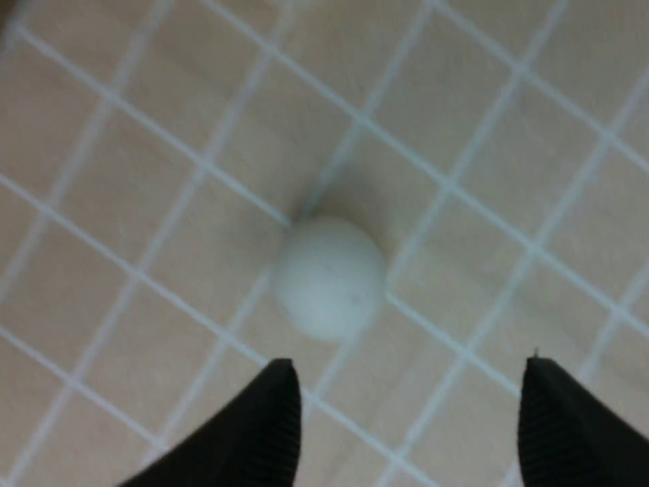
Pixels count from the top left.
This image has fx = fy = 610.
Query: Hey, how wide's the table tennis ball? [cm] Say it as you would aloud.
Result: Four centimetres.
Query: Quick one: depth of the table tennis ball? [cm] Say it as you would aloud.
Result: Twenty-two centimetres.
